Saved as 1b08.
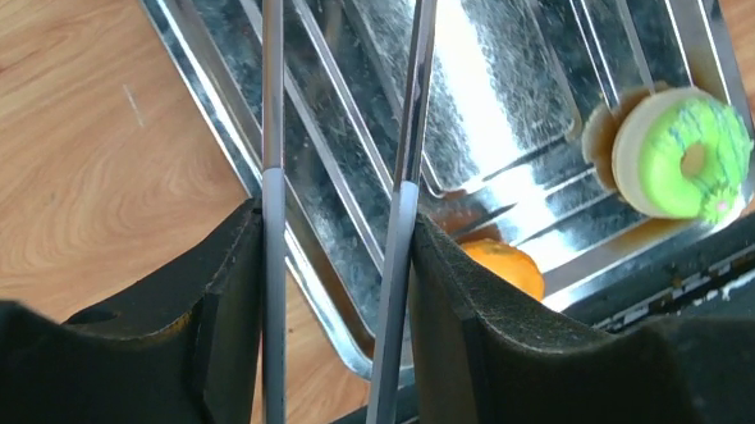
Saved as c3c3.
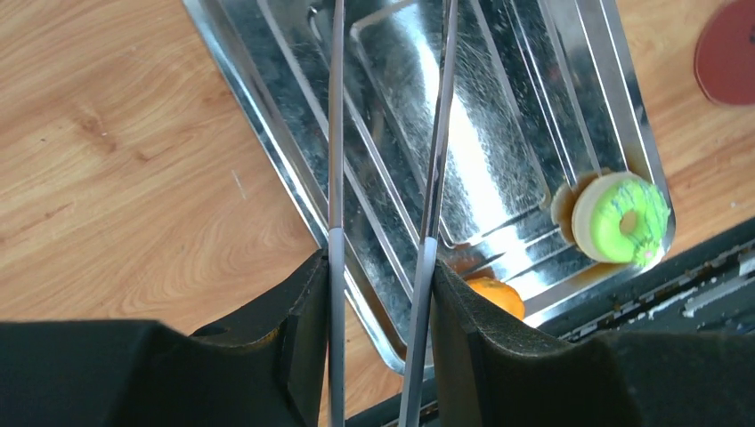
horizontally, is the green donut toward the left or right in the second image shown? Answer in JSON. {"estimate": "right"}
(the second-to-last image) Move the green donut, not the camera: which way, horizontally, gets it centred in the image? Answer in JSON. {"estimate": "left"}
